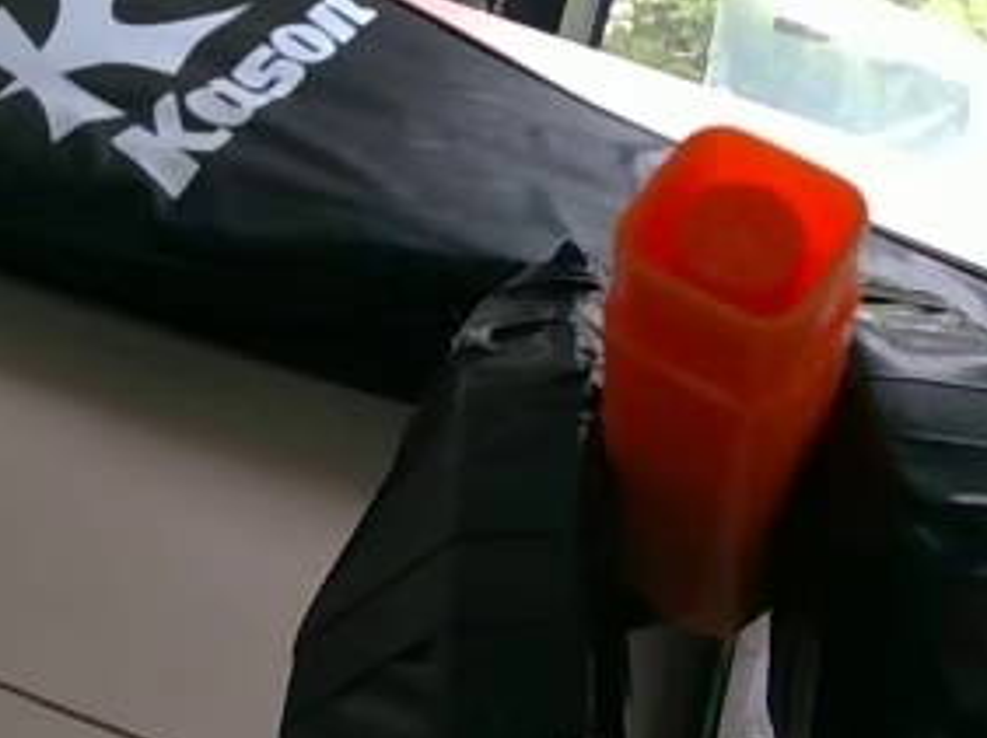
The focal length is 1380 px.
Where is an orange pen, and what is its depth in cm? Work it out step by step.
Pixel: (733, 299)
Edges: (607, 354), (829, 406)
Size in pixels = sqrt((829 - 607)**2 + (406 - 354)**2) = 228 px
Real size ~ 1.2 cm
Depth = focal length * real size / size in pixels = 1380 * 1.2 / 228 = 7.3 cm
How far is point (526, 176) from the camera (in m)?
0.414
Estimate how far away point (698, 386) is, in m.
0.070
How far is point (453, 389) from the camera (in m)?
0.076
